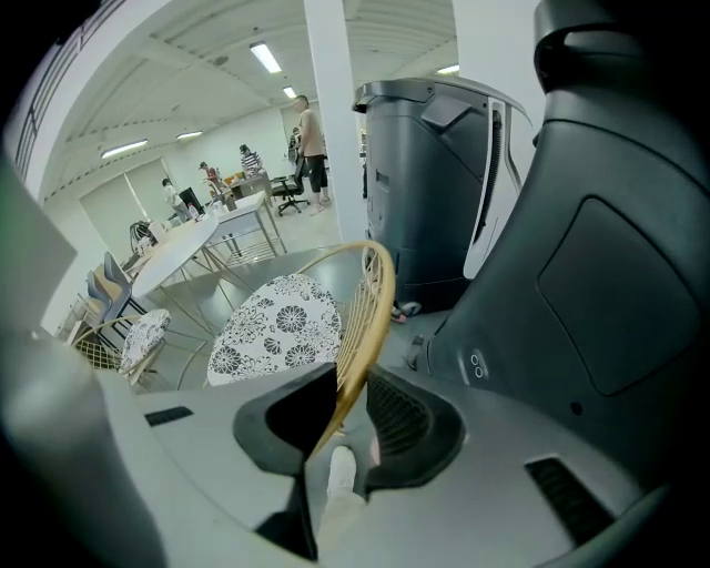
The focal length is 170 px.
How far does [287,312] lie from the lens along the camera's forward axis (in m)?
0.46

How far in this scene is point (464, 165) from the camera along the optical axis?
1.348 feet

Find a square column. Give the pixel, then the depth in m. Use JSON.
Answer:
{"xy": [332, 133], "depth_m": 0.857}

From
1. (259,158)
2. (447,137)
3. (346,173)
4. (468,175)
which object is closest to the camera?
(447,137)

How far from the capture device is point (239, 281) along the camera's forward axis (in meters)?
1.34

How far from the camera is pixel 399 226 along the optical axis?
0.61 meters

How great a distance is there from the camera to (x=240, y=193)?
311.9 centimetres

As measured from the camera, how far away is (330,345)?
1.274 feet

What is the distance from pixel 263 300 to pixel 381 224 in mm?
551

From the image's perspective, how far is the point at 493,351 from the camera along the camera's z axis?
0.736 ft

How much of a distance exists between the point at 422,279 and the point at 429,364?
0.39 m

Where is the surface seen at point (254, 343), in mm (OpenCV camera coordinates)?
(-274, 174, 405)

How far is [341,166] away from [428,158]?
0.80 m

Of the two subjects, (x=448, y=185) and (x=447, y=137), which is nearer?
(x=447, y=137)

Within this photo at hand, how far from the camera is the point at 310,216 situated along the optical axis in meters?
2.65

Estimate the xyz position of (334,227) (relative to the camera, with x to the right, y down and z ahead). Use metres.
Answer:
(-0.279, -0.735, 2.289)

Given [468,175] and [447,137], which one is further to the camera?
[468,175]

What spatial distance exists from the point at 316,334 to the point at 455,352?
1.137ft
